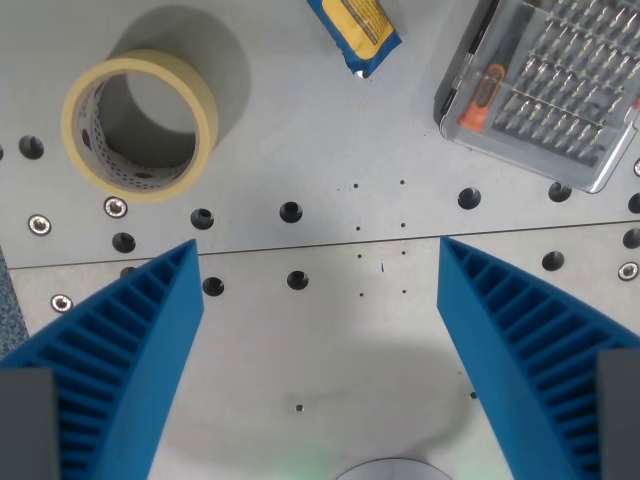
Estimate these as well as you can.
[request] Length of the straight line joining the point at [528, 267] and the point at [223, 288] (metres)? Just the number.
[reply] 0.25
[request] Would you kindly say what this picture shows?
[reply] The picture shows a robot gripper with blue fingers above a grey work surface with holes, with a roll of tape, a wrapper and a case of small bits near the top.
[request] Give me the difference in range between the point at [223, 288] and the crinkled blue-and-yellow plastic bag @ [357, 32], the first being farther. Give it in metres. Just the number.
[reply] 0.11
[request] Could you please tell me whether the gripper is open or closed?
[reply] It is open.
[request] I'd like to know the distance between the point at [405, 331] and the point at [360, 81]. Give it in metres. Just the number.
[reply] 0.22
[request] Next, the distance between the crinkled blue-and-yellow plastic bag @ [357, 32] and the point at [547, 230]. Give it in metres. Just the number.
[reply] 0.22
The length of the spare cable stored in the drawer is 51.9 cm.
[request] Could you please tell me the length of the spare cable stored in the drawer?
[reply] The spare cable is 51.9 cm long.
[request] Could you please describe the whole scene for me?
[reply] Two blue ribbed gripper fingers reach in from the lower left and right over a pale grey surface dotted with holes and a few screws. A roll of yellowish tape lies at the upper left, a blue and yellow wrapper is at the top, and a clear case of metal bits with an orange-handled tool sits at the upper right. A seam runs across the surface, and part of a round pale object shows at the bottom edge.
